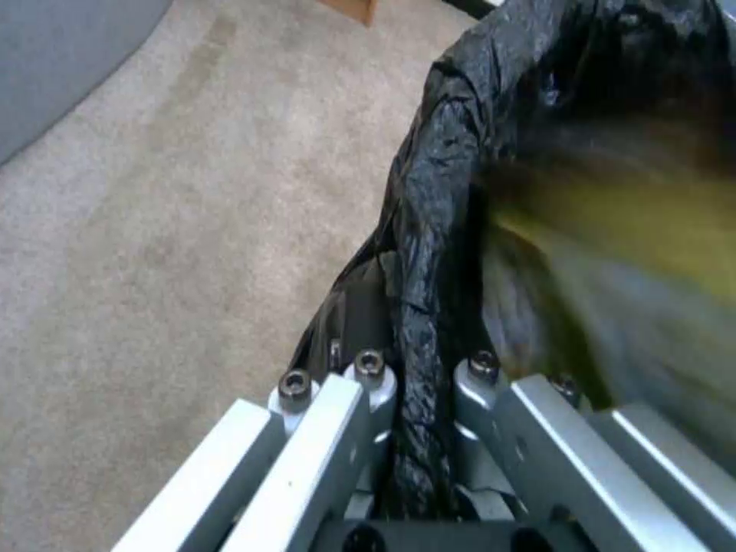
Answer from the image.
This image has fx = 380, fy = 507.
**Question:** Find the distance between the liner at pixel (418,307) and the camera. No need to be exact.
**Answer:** It's roughly 10 cm from the lens.

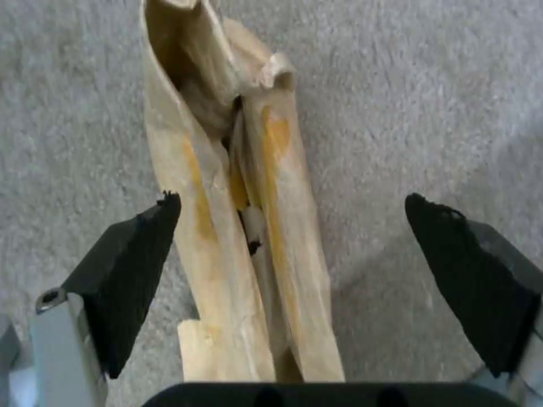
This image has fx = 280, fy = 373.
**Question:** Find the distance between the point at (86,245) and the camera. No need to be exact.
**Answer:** It's roughly 15 cm from the lens.

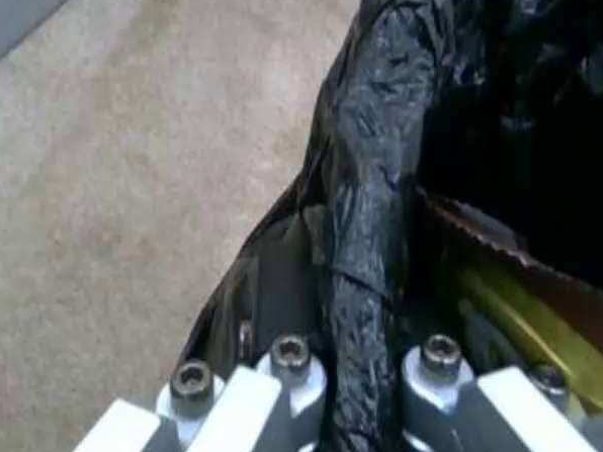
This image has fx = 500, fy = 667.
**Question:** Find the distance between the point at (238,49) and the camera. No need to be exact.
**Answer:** It's roughly 70 cm from the lens.

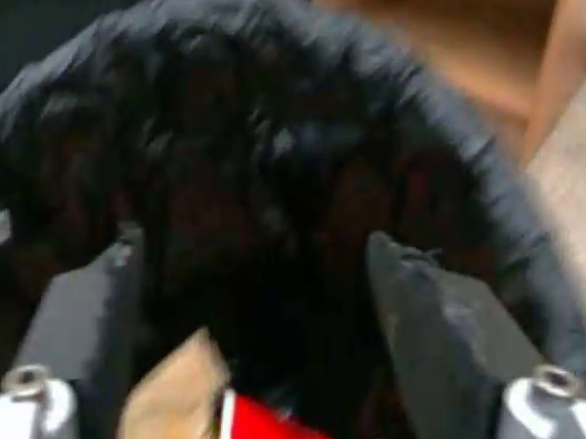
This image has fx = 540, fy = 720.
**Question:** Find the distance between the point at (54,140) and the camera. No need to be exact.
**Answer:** It's roughly 26 cm from the lens.

